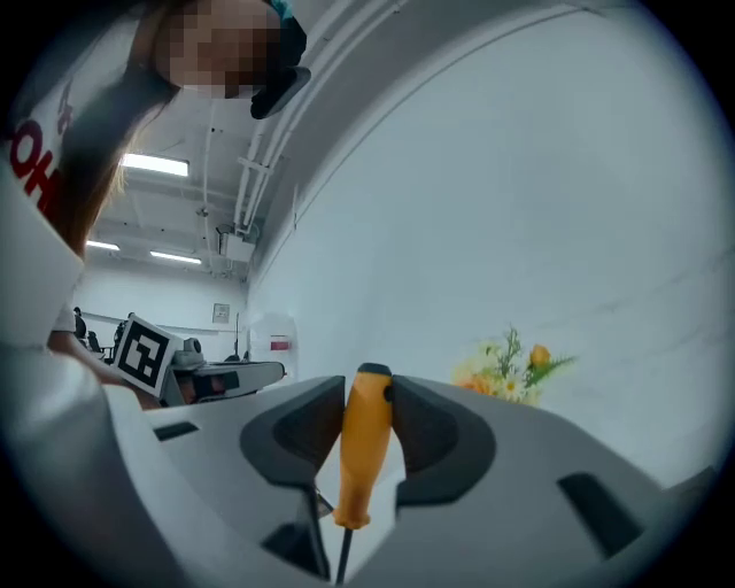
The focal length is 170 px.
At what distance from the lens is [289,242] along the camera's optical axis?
1331 millimetres

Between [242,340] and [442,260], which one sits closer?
[442,260]

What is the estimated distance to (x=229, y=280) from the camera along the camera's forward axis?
3718 mm

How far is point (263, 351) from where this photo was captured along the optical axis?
88.5 cm

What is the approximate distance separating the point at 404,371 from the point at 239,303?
4.784 metres

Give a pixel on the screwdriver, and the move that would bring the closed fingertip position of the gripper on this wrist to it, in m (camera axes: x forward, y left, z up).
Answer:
[365, 442], offset (-0.018, -0.005, -0.041)

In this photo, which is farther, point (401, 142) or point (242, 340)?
point (242, 340)

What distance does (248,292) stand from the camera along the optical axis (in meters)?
3.685

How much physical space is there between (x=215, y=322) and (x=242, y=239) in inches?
106.04

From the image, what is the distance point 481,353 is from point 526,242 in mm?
235

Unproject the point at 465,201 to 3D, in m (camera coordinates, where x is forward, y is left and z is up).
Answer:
(0.353, -0.227, 0.215)

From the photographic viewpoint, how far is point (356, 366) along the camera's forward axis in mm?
577

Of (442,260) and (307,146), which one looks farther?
(307,146)

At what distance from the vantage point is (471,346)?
0.324 metres

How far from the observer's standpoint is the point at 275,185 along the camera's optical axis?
1.855 m

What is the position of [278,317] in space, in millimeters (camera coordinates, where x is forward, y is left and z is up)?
(1008, 570, -157)

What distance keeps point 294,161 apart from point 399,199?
189.7 cm

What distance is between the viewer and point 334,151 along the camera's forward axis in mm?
962
